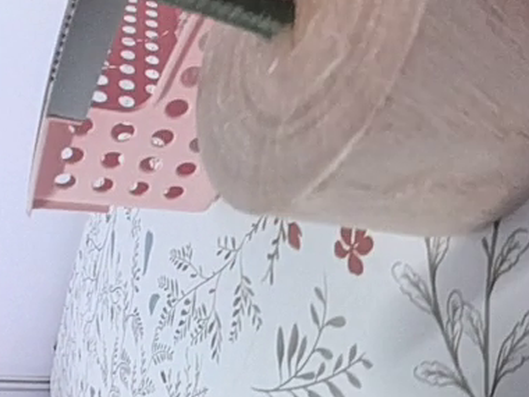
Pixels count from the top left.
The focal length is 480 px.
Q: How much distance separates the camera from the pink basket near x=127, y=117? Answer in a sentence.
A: Looking through the camera, the pink basket near x=127, y=117 is about 6.1 inches away.
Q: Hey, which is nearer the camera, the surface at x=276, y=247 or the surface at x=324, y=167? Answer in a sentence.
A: Of the surface at x=276, y=247 and the surface at x=324, y=167, the lower depth value goes to the surface at x=324, y=167.
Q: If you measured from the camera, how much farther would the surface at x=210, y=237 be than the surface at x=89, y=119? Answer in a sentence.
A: How much farther the surface at x=210, y=237 is than the surface at x=89, y=119 from the camera: 2.9 inches.
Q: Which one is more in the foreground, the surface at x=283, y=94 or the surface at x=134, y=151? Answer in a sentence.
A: Looking at the surface at x=283, y=94 and the surface at x=134, y=151, the camera sits closer to the surface at x=283, y=94.
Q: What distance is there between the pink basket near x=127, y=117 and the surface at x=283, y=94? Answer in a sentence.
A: The real-world distance between the pink basket near x=127, y=117 and the surface at x=283, y=94 is approximately 3.5 inches.
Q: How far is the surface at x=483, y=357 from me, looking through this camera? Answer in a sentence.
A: The distance between the lens and the surface at x=483, y=357 is 3.6 inches.
